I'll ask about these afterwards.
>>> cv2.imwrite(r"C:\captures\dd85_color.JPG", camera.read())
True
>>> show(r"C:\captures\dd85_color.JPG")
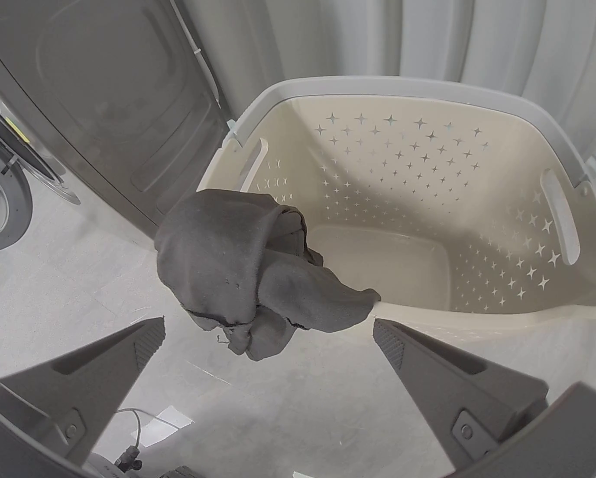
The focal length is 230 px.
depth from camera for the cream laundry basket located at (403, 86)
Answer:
228 mm
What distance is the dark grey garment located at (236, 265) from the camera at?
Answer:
135 mm
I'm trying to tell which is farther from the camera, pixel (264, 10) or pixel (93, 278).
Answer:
pixel (93, 278)
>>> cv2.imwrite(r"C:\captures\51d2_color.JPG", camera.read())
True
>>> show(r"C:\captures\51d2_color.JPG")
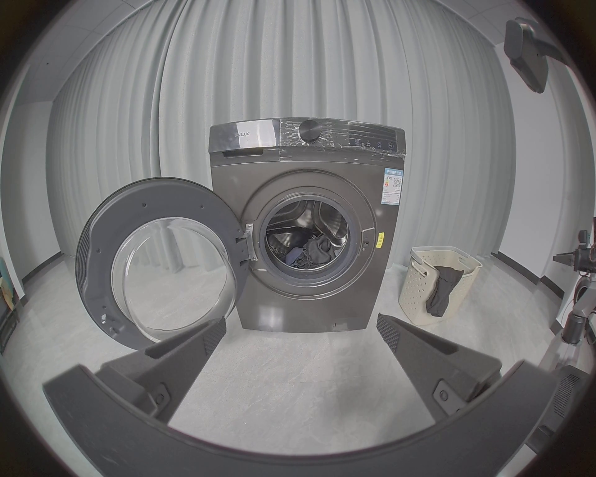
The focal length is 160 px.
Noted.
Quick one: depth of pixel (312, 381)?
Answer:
476 mm
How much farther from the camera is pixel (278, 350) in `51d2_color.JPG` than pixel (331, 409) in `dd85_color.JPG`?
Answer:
228 mm
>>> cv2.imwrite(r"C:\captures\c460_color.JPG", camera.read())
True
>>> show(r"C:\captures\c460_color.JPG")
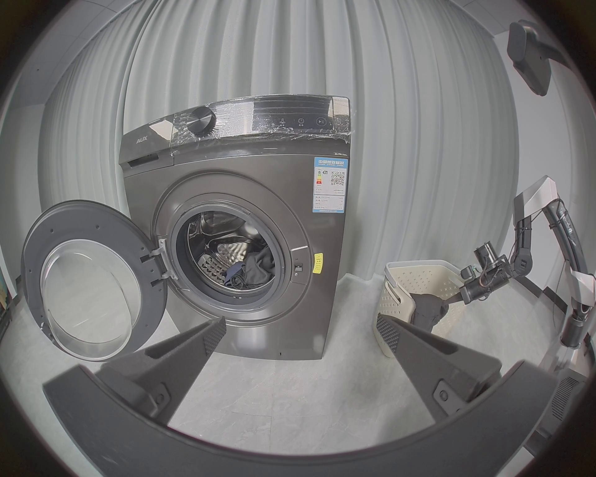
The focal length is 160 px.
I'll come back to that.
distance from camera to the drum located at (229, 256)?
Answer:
728 mm
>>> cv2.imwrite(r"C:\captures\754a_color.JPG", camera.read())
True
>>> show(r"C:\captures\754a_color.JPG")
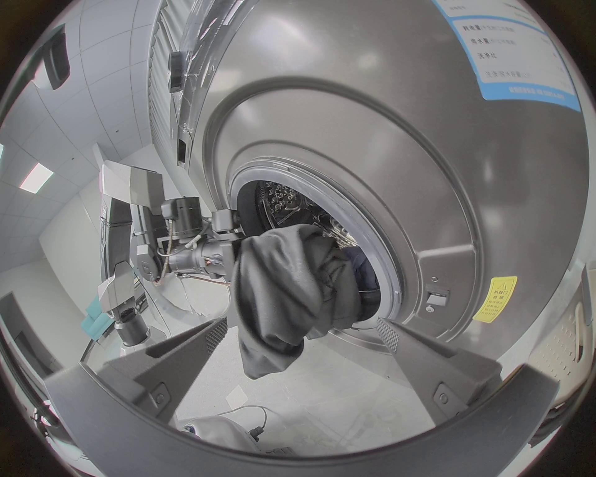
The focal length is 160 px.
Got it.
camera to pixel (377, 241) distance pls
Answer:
118 mm
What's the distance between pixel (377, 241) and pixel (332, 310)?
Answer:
159 mm
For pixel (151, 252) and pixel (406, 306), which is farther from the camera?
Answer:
pixel (151, 252)
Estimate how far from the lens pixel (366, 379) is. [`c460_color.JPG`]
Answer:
462 mm
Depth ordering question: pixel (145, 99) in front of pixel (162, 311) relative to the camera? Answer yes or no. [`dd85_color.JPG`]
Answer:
yes
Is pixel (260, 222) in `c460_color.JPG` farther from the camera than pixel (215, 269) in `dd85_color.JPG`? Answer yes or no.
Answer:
yes
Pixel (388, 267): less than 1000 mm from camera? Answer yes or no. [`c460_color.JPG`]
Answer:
yes
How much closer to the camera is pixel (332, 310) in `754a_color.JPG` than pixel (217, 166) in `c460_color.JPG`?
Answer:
54 mm
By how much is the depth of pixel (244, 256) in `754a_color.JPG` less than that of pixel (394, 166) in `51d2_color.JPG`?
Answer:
231 mm
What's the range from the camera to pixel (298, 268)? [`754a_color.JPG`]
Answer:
178 mm
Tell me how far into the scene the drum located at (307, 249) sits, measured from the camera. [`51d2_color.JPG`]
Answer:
683 mm
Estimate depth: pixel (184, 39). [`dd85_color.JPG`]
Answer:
328 mm
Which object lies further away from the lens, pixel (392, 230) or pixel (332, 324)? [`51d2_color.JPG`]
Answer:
pixel (332, 324)
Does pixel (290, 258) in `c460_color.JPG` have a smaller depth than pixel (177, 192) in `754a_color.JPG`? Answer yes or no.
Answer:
yes
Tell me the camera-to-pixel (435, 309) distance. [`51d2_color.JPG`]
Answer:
512 mm
